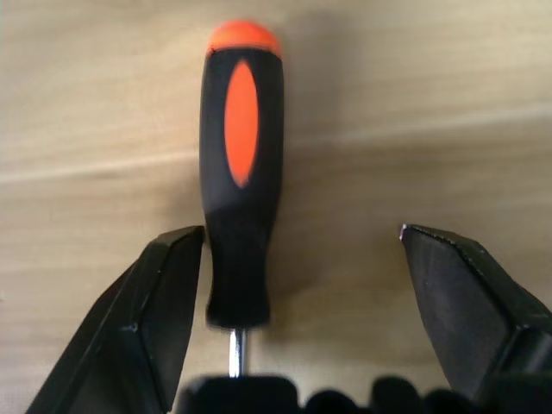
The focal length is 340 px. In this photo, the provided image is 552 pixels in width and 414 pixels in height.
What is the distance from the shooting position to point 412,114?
11.4cm

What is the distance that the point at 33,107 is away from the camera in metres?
0.126

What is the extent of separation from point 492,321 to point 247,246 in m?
0.060

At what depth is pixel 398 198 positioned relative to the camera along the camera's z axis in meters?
0.110

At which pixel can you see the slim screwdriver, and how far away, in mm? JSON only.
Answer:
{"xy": [242, 172], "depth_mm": 95}

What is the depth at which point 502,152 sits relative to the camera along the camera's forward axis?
11.0 centimetres

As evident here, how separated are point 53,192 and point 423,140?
0.131 m

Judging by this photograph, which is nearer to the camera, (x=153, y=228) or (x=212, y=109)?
(x=212, y=109)

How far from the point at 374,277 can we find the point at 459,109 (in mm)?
63

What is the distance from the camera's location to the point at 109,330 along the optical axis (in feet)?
0.199

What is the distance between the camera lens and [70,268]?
119 mm

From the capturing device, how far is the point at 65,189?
0.401 ft

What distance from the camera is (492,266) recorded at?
0.236ft

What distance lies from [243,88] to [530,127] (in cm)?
9.4

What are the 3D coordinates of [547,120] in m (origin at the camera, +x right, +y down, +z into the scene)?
(0.089, -0.029, 0.110)

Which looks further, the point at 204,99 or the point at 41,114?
the point at 41,114

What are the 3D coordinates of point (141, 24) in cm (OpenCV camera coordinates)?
(-5.0, -6.8, 12.4)
